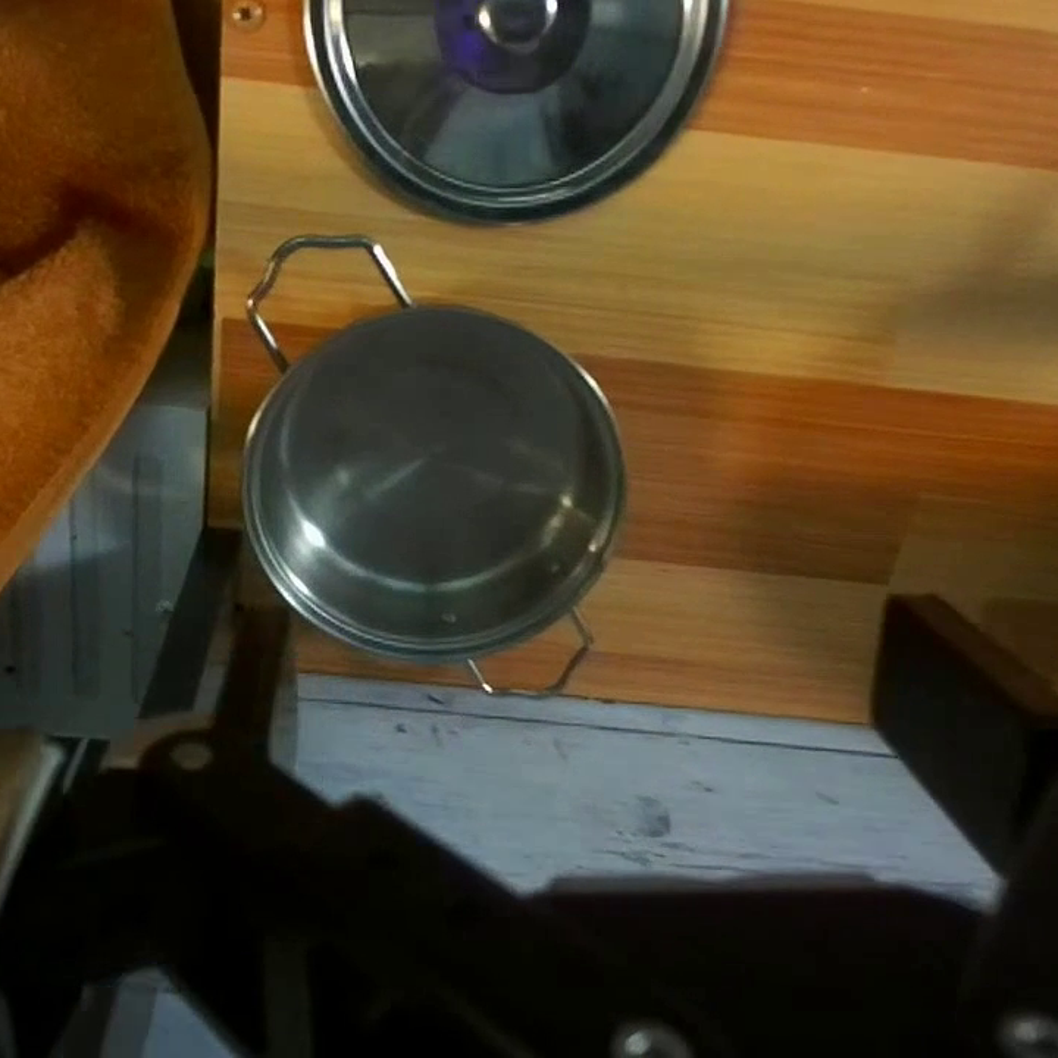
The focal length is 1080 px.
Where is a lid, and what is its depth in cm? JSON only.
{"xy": [510, 100], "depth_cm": 25.8}
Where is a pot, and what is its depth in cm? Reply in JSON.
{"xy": [432, 490], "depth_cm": 30.0}
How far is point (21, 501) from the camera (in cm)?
29.1
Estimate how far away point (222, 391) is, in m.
0.29
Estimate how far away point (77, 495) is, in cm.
31.1
